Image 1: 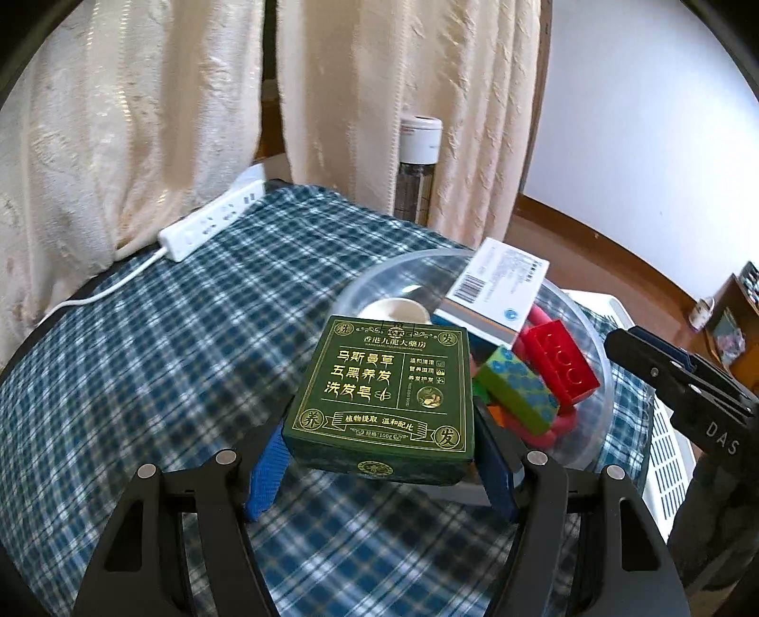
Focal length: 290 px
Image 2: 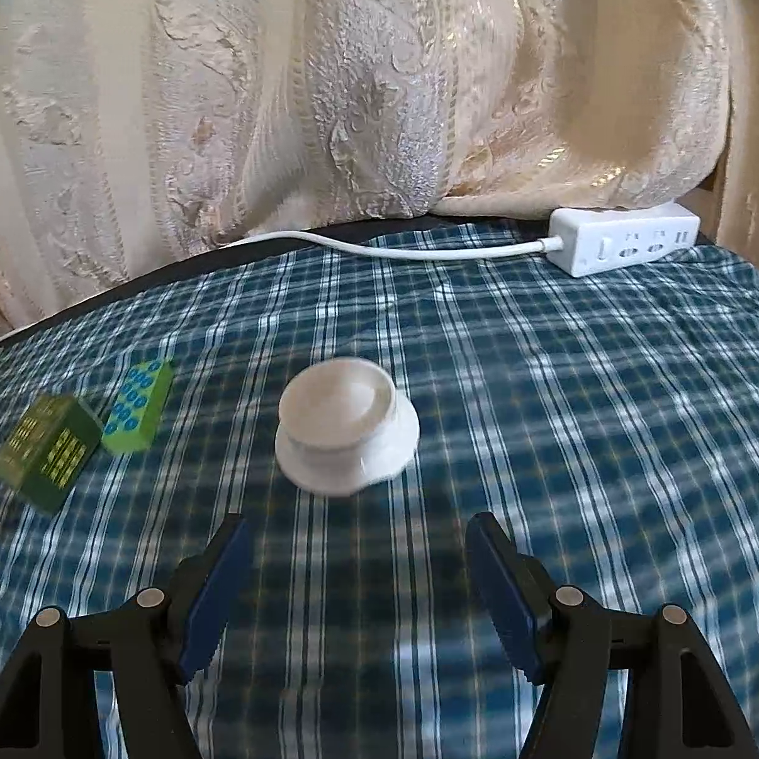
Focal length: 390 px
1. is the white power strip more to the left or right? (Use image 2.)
right
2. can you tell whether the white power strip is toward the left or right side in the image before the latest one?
left
